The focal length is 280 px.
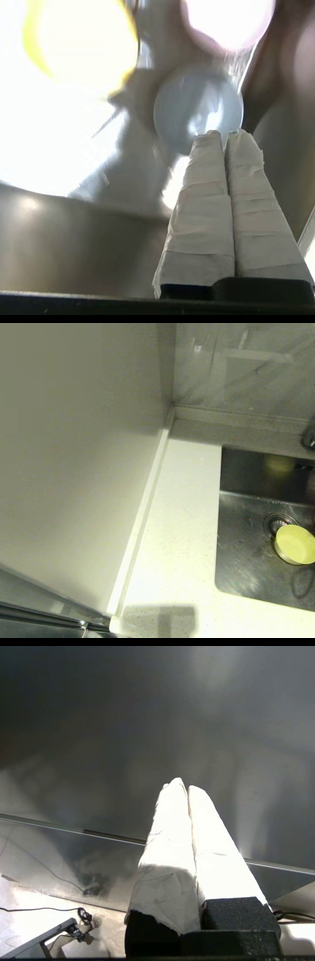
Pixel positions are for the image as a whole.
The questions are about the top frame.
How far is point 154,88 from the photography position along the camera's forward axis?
0.388 meters

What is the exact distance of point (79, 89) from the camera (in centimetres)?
37.9

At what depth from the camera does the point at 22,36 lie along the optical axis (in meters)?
0.361

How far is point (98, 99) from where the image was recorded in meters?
0.385
